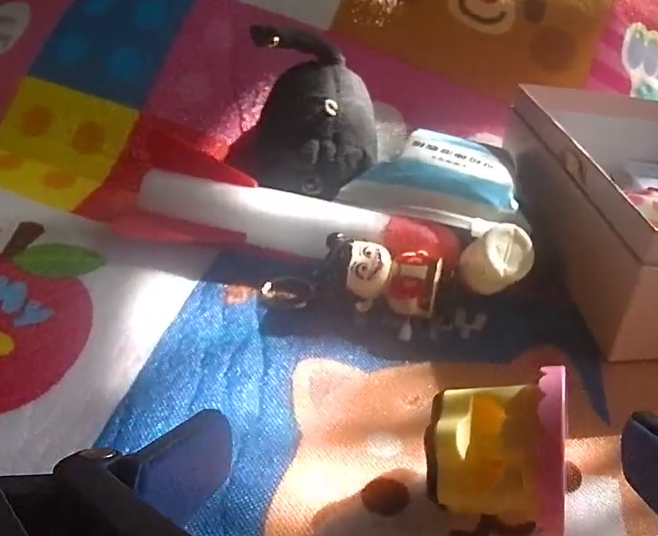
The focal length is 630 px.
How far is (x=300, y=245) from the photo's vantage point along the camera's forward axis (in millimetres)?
316

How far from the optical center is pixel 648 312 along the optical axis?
25.0 centimetres

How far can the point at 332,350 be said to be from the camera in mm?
274

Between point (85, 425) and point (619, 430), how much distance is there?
212mm

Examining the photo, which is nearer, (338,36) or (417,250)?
(417,250)

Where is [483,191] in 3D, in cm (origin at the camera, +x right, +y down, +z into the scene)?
(7.7, -3.8, 30.9)

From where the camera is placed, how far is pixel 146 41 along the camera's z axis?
1.343 feet

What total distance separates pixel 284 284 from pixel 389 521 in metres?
0.141

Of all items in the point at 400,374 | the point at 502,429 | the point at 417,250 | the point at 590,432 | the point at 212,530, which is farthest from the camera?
the point at 417,250

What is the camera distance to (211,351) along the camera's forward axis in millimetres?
270

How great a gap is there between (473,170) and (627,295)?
10.9 centimetres

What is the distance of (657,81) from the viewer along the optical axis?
463mm

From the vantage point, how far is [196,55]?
411 mm

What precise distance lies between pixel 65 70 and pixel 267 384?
28.5cm

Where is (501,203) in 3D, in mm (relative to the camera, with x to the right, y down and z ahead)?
(85, -32, 305)

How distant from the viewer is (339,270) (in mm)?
284

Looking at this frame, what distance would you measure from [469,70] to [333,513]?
13.25 inches

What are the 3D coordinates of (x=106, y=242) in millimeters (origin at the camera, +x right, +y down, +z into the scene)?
(-122, -14, 330)

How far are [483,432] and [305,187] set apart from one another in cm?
20.8

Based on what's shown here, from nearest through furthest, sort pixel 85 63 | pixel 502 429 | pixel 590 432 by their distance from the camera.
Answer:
pixel 502 429 → pixel 590 432 → pixel 85 63

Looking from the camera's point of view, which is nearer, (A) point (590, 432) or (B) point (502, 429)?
(B) point (502, 429)

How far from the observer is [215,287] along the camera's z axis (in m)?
0.310
